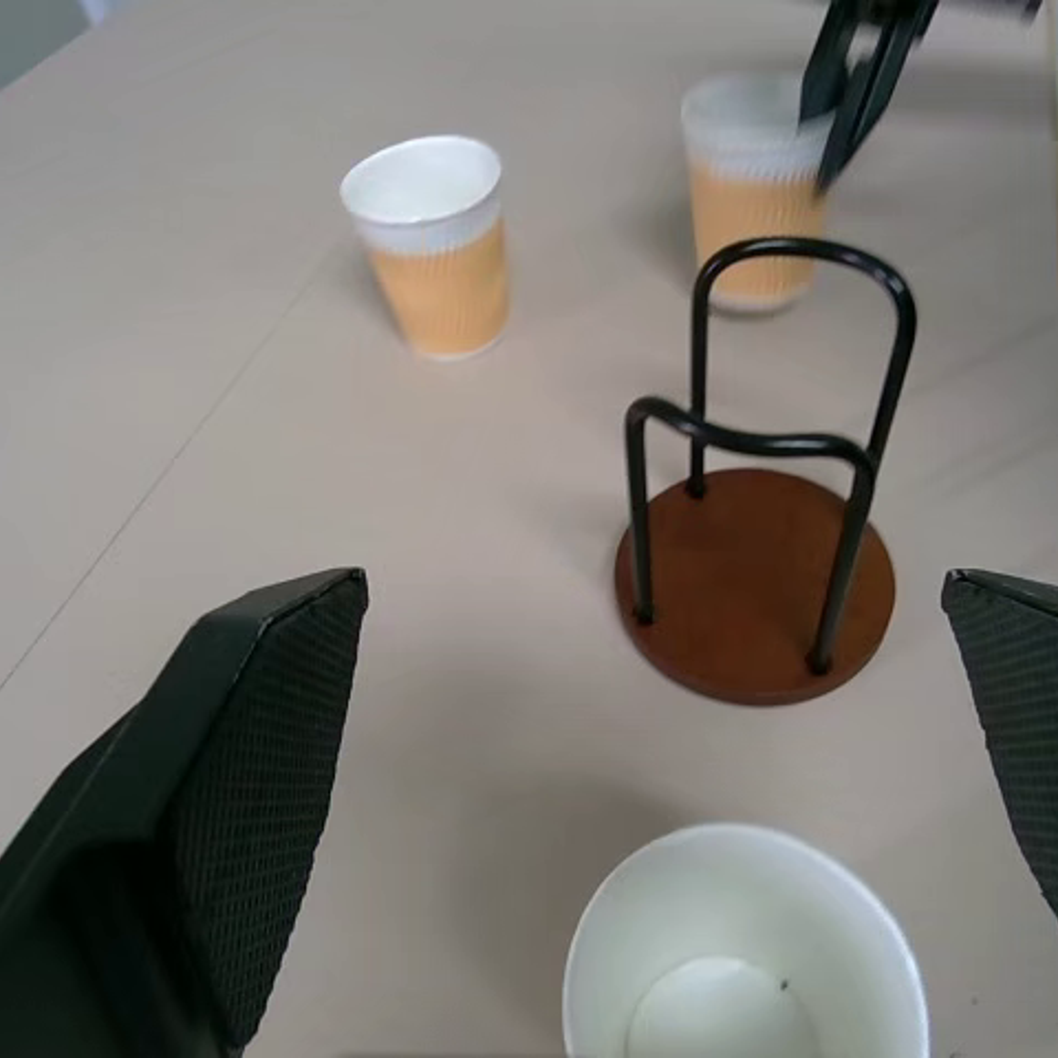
1. Jaw opening for the cup at column 422, row 203?
[A] 8.3 in [B] 4.6 in [C] 2.5 in
C
2. Report the longest visible dimension of the cup at column 422, row 203.
[A] 13.7 in [B] 7.3 in [C] 3.9 in
C
3. What's the distance between the cup at column 422, row 203 and the holder at column 735, row 545?
[A] 8.5 in [B] 4.0 in [C] 1.8 in
A
4. Let me know the depth of the cup at column 422, row 203.
[A] 15.9 in [B] 23.6 in
A
5. Let me know the depth of the holder at column 735, row 545.
[A] 8.7 in [B] 13.4 in
B
